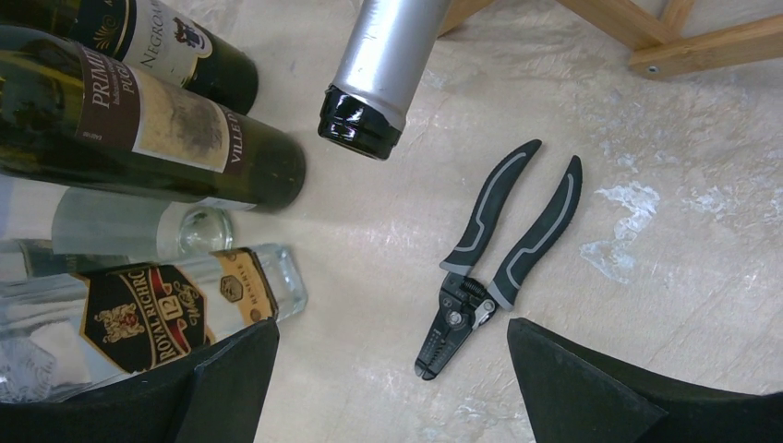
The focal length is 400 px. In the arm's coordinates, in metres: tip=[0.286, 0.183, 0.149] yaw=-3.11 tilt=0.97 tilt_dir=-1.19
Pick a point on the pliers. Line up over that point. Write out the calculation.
Pliers: at (468, 302)
Going straight down, the gripper lands at: (482, 307)
Error right in the picture: about -0.011 m
Error up in the picture: about 0.003 m
Picture right, in the arm's axes = (cos(yaw), sin(yaw)) = (cos(-3.11), sin(-3.11)) = (-1.000, -0.032)
Picture up, in the arm's axes = (-sin(yaw), cos(yaw)) = (0.032, -1.000)
Move = error right * picture right + error up * picture up = -0.011 * (-1.000, -0.032) + 0.003 * (0.032, -1.000) = (0.011, -0.003) m
Target = tip + move = (0.286, 0.183) + (0.011, -0.003) = (0.297, 0.180) m
Distance to move = sqrt(0.011^2 + (-0.003)^2) = 0.011 m
Lined up to begin with (within 0.02 m)? 0.011 < 0.02, so yes
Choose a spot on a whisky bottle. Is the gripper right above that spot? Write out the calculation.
Whisky bottle: at (96, 325)
Going straight down, the gripper lands at: (482, 307)
Error right in the picture: about -0.168 m
Error up in the picture: about -0.005 m
Picture right, in the arm's axes = (cos(yaw), sin(yaw)) = (cos(-3.11), sin(-3.11)) = (-1.000, -0.032)
Picture up, in the arm's axes = (-sin(yaw), cos(yaw)) = (0.032, -1.000)
Move = error right * picture right + error up * picture up = -0.168 * (-1.000, -0.032) + (-0.005) * (0.032, -1.000) = (0.168, 0.010) m
Target = tip + move = (0.286, 0.183) + (0.168, 0.010) = (0.454, 0.193) m
Distance to move = sqrt(0.168^2 + 0.010^2) = 0.168 m
Lined up (within 0.02 m)? 0.168 >= 0.02, so no
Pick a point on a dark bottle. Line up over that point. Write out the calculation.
Dark bottle: at (137, 31)
Going straight down, the gripper lands at: (482, 307)
Error right in the picture: about -0.201 m
Error up in the picture: about 0.188 m
Picture right, in the arm's axes = (cos(yaw), sin(yaw)) = (cos(-3.11), sin(-3.11)) = (-1.000, -0.032)
Picture up, in the arm's axes = (-sin(yaw), cos(yaw)) = (0.032, -1.000)
Move = error right * picture right + error up * picture up = -0.201 * (-1.000, -0.032) + 0.188 * (0.032, -1.000) = (0.207, -0.182) m
Target = tip + move = (0.286, 0.183) + (0.207, -0.182) = (0.493, 0.001) m
Distance to move = sqrt(0.207^2 + (-0.182)^2) = 0.276 m
Lined up to begin with (within 0.02 m)? 0.276 >= 0.02, so no
